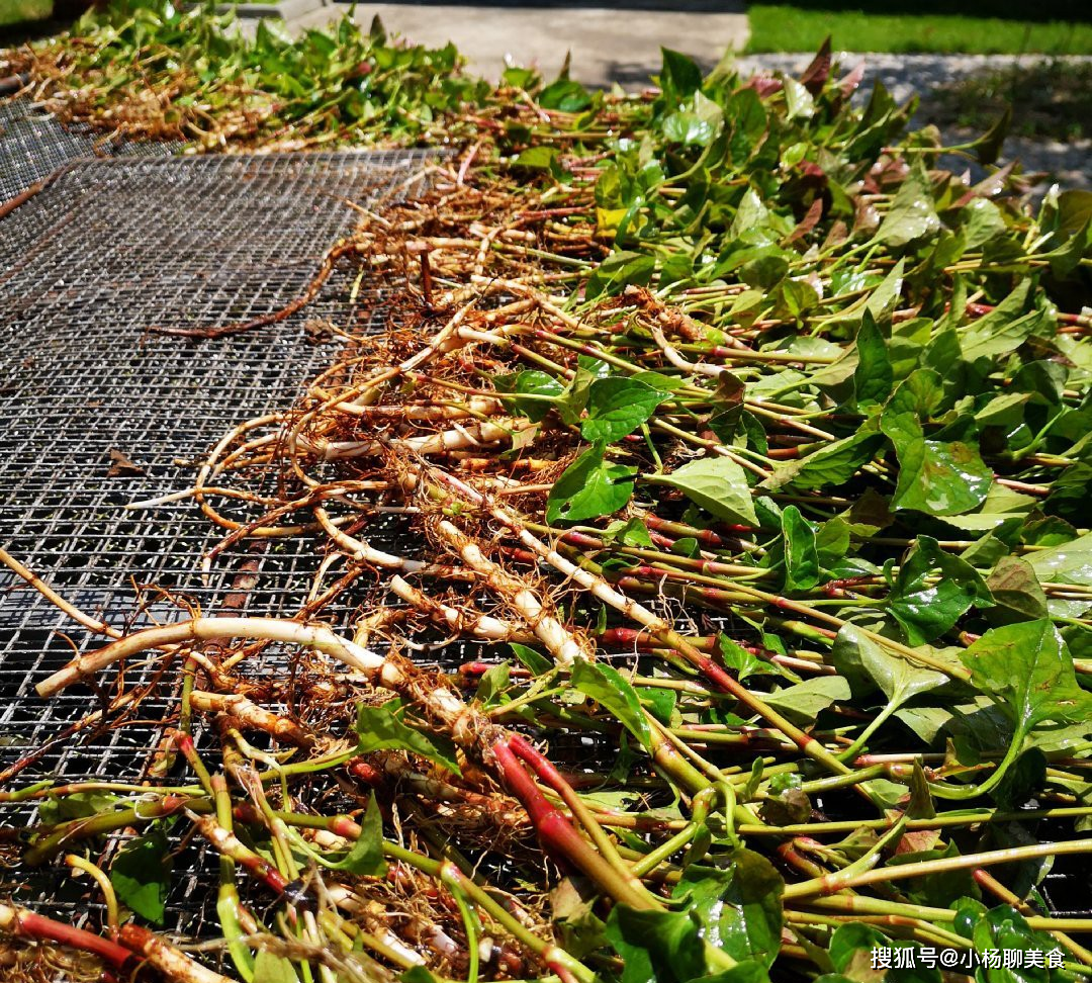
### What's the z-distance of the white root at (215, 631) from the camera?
Close to 13.7 inches.

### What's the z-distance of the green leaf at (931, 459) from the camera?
Close to 15.1 inches.

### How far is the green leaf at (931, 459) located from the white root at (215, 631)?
10.4 inches

